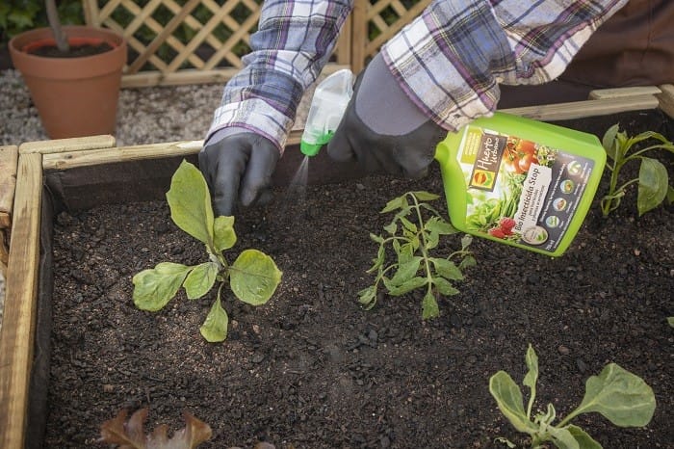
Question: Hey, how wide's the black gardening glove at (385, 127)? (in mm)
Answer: roughly 101 millimetres

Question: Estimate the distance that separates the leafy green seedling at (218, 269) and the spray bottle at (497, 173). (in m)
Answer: roughly 0.267 metres

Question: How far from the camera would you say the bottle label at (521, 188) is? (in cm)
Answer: roughly 93.7 centimetres

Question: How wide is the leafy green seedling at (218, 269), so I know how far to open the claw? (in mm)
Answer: roughly 147 millimetres

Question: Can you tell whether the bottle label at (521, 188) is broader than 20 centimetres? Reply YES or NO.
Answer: NO

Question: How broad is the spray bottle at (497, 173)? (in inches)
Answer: roughly 4.5 inches

